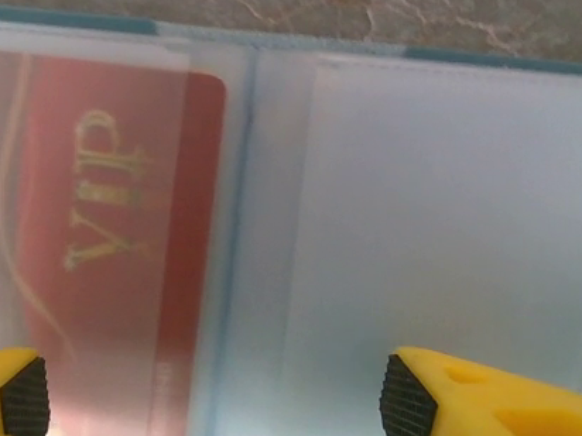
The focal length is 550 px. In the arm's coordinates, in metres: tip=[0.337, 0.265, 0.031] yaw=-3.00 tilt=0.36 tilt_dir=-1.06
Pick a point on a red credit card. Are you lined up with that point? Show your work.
Red credit card: pixel (119, 144)
Going straight down, the gripper lands at: (219, 354)
Gap right in the picture ≈ -0.019 m
Gap up in the picture ≈ 0.038 m
Picture right, in the arm's axes = (cos(yaw), sin(yaw)) = (cos(-3.00), sin(-3.00)) = (-0.990, -0.141)
Picture up, in the arm's axes = (-sin(yaw), cos(yaw)) = (0.141, -0.990)
Move = gap right × picture right + gap up × picture up = -0.019 × (-0.990, -0.141) + 0.038 × (0.141, -0.990) = (0.024, -0.035) m
New position = tip + move = (0.337, 0.265) + (0.024, -0.035) = (0.361, 0.230) m
Length of the move = √(0.024² + (-0.035)²) = 0.042 m
Lined up (within 0.02 m)? 0.042 ≥ 0.02, so no
